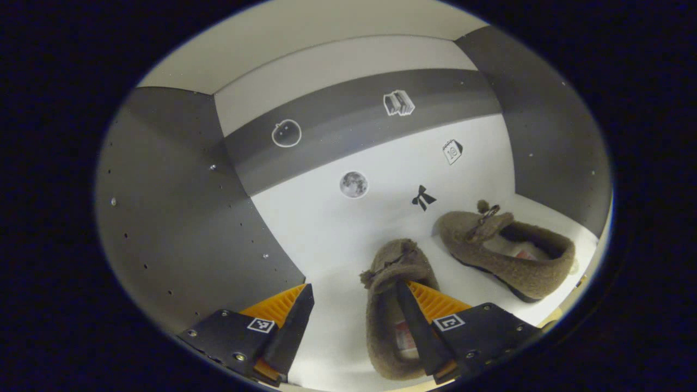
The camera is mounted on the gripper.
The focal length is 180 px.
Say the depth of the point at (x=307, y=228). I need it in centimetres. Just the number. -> 26.8
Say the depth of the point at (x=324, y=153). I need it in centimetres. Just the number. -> 23.3
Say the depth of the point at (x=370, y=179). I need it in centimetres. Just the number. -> 24.9
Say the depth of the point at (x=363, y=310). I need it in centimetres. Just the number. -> 19.6
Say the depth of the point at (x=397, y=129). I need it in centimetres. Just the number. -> 22.7
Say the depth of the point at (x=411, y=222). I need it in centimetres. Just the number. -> 27.7
